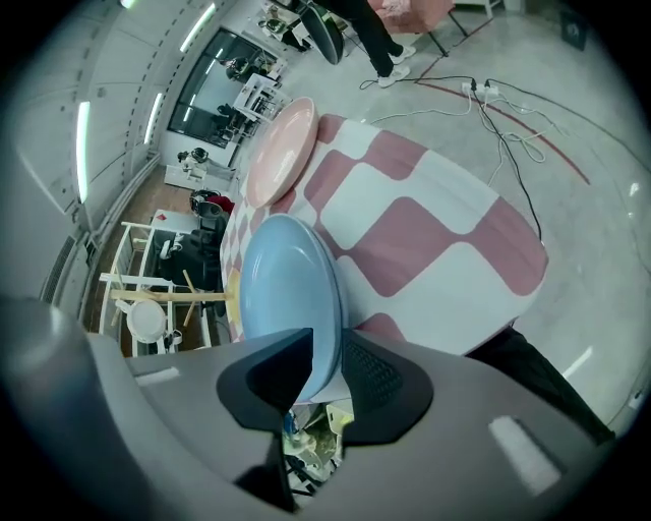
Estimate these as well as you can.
Report the depth value at the pink plate. I need it in cm. No need to be exact. (Use "can't see it" if it's out of view.) -> 31 centimeters
Estimate the camera's range to point <244, 162>. I need it in cm. No need to be exact. -> 303 centimeters
